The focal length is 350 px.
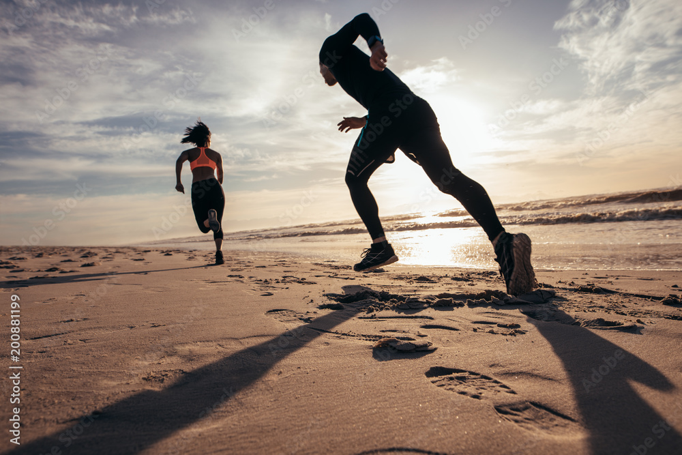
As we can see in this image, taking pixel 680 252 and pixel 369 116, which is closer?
pixel 369 116

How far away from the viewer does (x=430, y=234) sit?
10.6 m

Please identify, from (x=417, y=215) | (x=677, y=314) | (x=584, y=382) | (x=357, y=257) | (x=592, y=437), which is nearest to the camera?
(x=592, y=437)

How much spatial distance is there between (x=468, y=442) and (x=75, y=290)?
3.17m

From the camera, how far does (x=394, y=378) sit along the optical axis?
1.15 meters

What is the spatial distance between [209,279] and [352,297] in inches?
71.4

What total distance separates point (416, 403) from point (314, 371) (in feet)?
1.26

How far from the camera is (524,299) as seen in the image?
7.22ft

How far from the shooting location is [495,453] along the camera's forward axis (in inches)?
30.6

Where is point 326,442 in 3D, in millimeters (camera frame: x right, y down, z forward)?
(-35, 506, 829)

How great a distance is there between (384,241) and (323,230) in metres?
17.4

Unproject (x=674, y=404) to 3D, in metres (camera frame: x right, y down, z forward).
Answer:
(0.90, 0.48, 0.95)

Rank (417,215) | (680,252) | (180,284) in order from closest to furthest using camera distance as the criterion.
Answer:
(180,284), (680,252), (417,215)

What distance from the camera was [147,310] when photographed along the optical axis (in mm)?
2088

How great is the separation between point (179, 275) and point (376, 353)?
3.09 metres

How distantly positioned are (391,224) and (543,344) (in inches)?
652

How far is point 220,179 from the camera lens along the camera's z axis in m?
6.05

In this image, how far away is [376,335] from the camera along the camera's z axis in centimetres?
164

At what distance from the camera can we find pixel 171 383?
1.12 meters

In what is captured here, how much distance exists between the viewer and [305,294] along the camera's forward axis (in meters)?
2.66

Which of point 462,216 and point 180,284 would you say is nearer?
point 180,284

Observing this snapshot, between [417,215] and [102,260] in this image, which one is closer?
[102,260]

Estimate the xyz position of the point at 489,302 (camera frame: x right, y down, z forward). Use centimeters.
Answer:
(94, 47, 223)
